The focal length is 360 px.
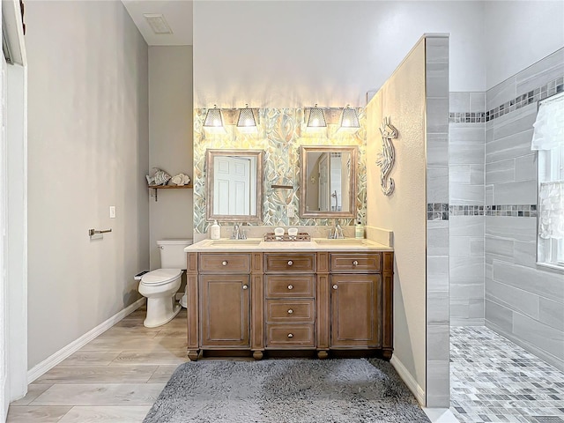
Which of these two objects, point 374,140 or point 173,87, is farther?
point 173,87

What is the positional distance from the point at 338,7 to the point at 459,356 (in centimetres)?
319

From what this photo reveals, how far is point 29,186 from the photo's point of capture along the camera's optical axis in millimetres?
2389

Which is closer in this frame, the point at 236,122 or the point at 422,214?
the point at 422,214

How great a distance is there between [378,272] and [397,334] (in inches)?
17.8

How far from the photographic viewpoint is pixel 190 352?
106 inches

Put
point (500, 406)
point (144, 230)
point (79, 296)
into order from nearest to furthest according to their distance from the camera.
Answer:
point (500, 406) < point (79, 296) < point (144, 230)

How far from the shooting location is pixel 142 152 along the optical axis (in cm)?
415

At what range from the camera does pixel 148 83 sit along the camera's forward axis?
434 centimetres

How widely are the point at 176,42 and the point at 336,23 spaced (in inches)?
78.9

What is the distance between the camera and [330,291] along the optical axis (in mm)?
2713

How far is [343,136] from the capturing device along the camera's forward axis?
11.2ft

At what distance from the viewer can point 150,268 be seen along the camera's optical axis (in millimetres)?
4348

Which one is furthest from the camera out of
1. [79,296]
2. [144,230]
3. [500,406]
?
[144,230]

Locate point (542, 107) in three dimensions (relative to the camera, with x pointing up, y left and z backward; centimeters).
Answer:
(78, -195, -270)

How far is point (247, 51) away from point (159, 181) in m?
1.76

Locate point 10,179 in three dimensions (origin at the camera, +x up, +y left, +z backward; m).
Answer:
(0.19, 1.63, -2.16)

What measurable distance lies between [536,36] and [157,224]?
4.09 metres

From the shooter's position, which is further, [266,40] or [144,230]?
[144,230]

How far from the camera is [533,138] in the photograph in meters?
2.75

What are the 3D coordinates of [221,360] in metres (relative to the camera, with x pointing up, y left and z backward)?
(-1.12, 0.45, -2.71)

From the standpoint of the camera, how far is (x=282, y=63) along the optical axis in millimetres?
3389

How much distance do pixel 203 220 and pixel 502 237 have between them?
2.69 meters
